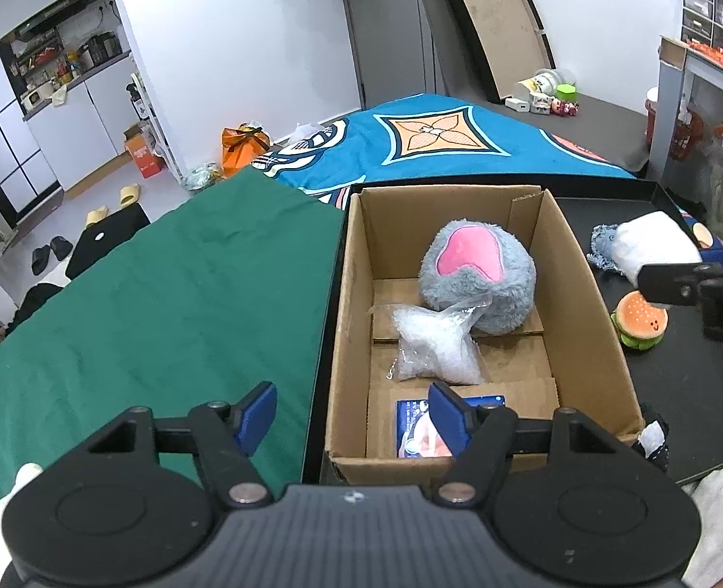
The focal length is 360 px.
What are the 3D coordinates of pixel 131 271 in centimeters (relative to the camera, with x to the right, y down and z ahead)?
(-31.7, -3.3, 41.8)

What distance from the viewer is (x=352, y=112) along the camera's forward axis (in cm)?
160.9

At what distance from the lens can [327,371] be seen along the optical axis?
259mm

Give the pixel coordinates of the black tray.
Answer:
[689,390]

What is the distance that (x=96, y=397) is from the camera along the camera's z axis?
29.5 cm

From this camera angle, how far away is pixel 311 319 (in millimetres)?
324

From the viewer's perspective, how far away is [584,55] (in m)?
0.664

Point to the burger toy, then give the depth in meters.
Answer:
[639, 325], 0.227 meters

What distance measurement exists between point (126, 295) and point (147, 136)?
1.656m

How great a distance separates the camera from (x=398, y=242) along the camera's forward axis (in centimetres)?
29.2

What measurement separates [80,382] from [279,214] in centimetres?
32.6

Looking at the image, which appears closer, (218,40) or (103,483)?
(103,483)

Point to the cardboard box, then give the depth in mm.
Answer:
(593, 289), 177 mm

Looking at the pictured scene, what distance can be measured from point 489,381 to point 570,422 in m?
0.171

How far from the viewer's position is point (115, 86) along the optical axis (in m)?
1.601

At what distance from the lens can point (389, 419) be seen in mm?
232

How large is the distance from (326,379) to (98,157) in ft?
8.478

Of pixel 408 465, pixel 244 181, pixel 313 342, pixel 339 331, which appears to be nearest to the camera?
pixel 408 465

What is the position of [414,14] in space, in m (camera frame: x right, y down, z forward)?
(0.205, -1.042, 1.018)

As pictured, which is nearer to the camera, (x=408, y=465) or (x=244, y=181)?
(x=408, y=465)

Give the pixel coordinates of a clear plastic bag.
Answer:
(435, 347)

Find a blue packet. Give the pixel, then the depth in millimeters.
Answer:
(413,426), 205 millimeters

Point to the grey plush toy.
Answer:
(478, 282)
